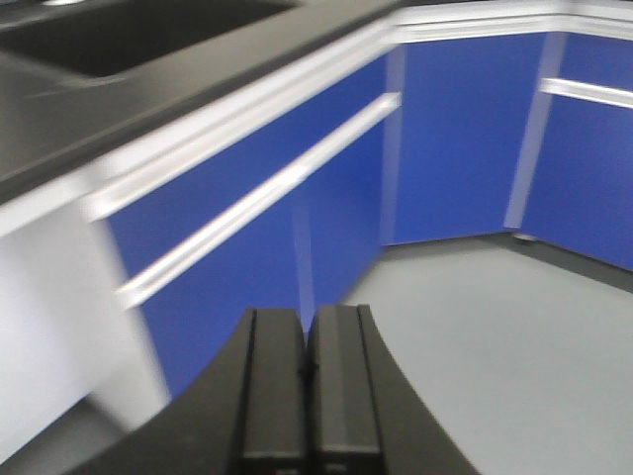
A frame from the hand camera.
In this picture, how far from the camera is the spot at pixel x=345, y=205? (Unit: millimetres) The camera is 1002 millimetres from the spot at pixel x=345, y=205.
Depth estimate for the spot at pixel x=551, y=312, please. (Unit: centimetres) The depth is 127.5 centimetres.
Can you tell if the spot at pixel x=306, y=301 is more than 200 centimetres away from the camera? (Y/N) N
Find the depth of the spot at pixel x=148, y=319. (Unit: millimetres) Roughly 648 millimetres from the viewpoint.
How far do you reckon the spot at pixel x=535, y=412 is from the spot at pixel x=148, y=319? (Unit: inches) About 34.8 inches.
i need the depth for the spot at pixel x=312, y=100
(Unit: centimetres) Its depth is about 79.4 centimetres.
